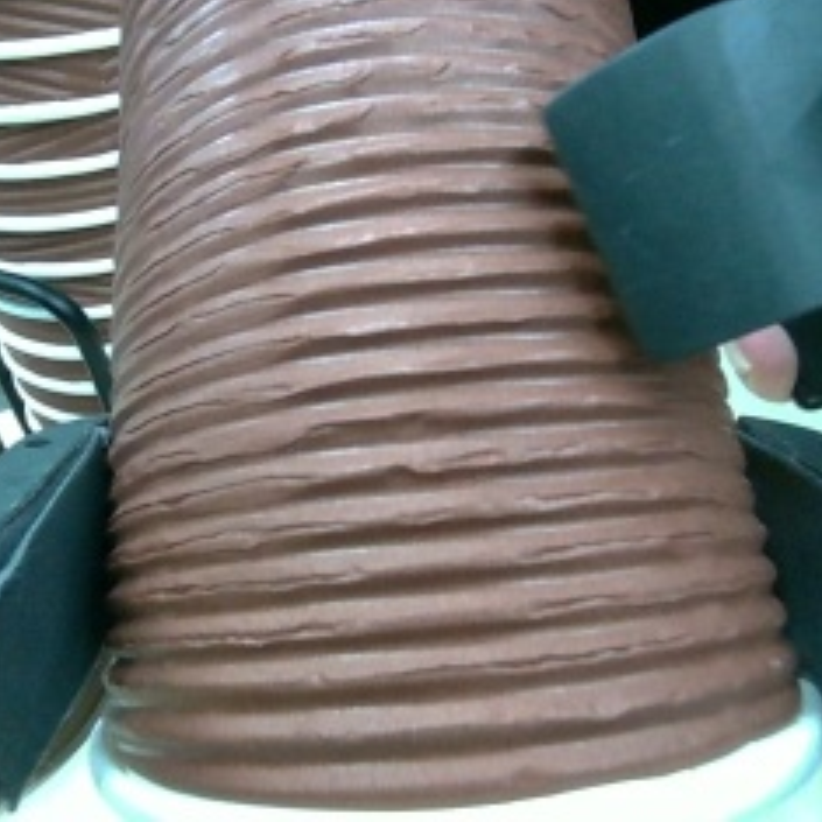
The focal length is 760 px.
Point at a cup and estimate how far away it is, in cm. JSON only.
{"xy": [407, 473], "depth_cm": 6.1}
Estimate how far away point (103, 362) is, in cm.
21.5
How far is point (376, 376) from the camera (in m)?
0.062
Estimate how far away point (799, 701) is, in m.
0.065
